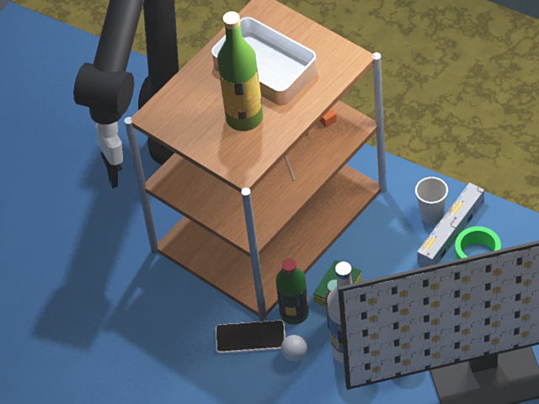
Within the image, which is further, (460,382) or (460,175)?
(460,175)

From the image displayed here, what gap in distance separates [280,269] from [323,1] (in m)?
1.878

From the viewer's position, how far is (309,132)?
14.735 feet

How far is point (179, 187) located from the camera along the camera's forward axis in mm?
4429

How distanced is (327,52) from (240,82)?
0.976 ft

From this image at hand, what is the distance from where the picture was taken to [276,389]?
439.7cm

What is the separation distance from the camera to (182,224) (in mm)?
4648

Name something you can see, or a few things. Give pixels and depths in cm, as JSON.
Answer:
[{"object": "bottle", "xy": [291, 293], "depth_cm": 439.3}, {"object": "ball", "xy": [294, 348], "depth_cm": 439.4}]

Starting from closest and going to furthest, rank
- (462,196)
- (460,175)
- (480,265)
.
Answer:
1. (480,265)
2. (462,196)
3. (460,175)

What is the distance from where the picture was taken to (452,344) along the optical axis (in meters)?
4.249

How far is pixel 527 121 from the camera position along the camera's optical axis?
19.521 feet

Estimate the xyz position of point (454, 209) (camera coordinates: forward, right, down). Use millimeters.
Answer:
(4581, 402, 16)

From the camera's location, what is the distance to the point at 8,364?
14.706 ft

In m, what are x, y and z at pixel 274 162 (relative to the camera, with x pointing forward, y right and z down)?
(4.175, 0.011, -0.078)

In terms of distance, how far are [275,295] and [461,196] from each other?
0.464 m

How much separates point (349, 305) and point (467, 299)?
0.809 feet

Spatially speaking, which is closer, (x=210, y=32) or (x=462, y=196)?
(x=462, y=196)

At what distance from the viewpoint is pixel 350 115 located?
14.797 ft
